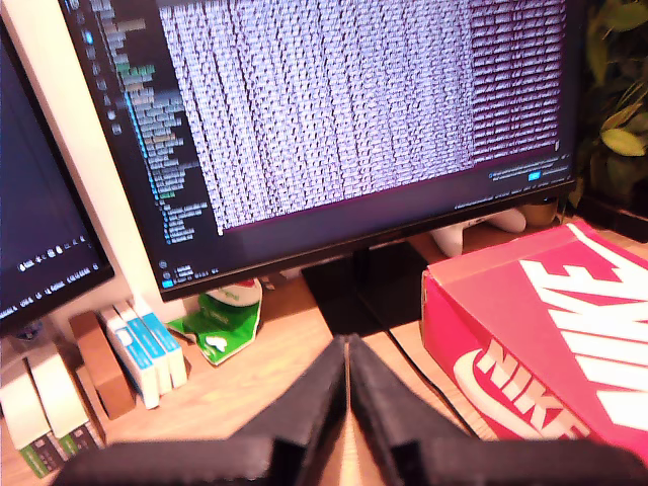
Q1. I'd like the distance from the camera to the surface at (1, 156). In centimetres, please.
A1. 36.0 cm

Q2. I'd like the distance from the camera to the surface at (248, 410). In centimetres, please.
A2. 48.5 cm

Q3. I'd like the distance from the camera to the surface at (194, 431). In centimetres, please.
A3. 47.0 cm

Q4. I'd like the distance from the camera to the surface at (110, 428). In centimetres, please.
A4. 48.4 cm

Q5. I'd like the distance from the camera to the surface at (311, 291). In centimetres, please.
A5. 64.5 cm

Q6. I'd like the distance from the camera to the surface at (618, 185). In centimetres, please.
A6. 70.8 cm

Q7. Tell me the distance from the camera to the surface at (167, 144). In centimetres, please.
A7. 39.8 cm

